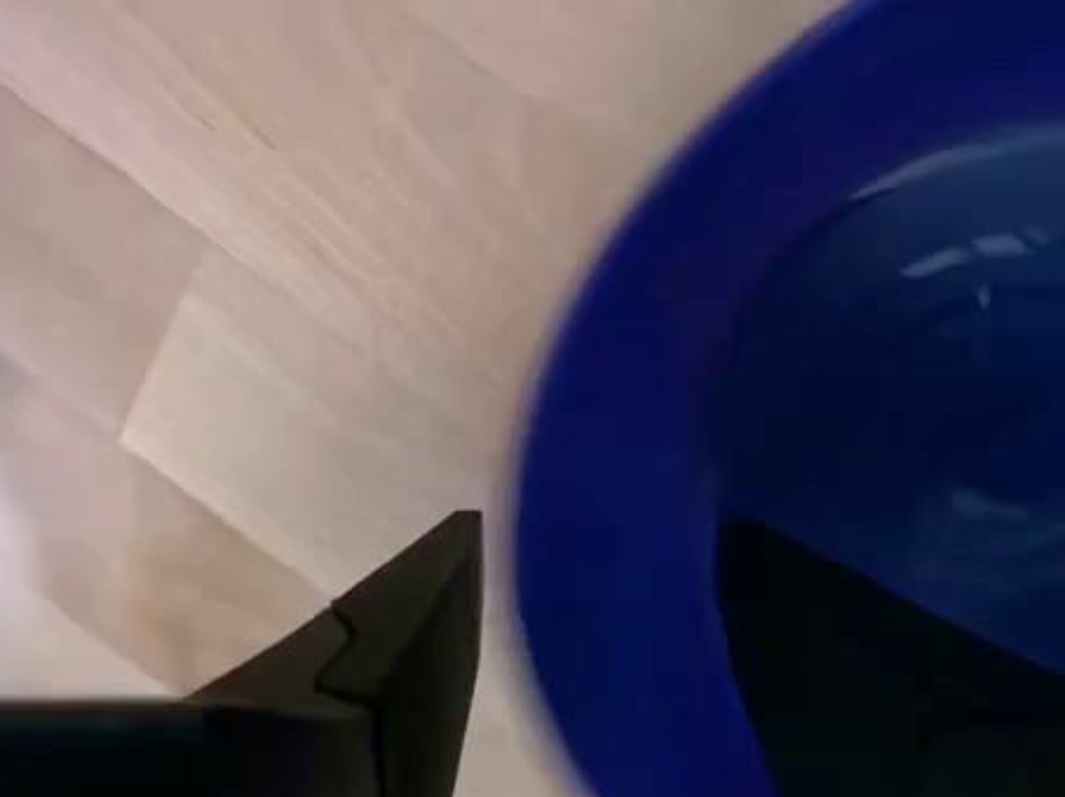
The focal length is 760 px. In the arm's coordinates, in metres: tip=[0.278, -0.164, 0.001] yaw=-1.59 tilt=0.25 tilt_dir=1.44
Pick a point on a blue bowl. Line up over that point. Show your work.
Blue bowl: at (871, 174)
Where the gripper would land: (625, 502)
Error right in the image ≈ 0.031 m
Error up in the image ≈ 0.051 m
Image right, in the arm's axes = (cos(yaw), sin(yaw)) = (cos(-1.59), sin(-1.59)) = (-0.019, -1.000)
Image up, in the arm's axes = (-sin(yaw), cos(yaw)) = (1.000, -0.019)
Move = error right × image right + error up × image up = 0.031 × (-0.019, -1.000) + 0.051 × (1.000, -0.019) = (0.050, -0.032) m
New position = tip + move = (0.278, -0.164) + (0.050, -0.032) = (0.328, -0.196) m
Length of the move = √(0.050² + (-0.032)²) = 0.059 m
Lined up before the move (within 0.02 m)? 0.059 ≥ 0.02, so no
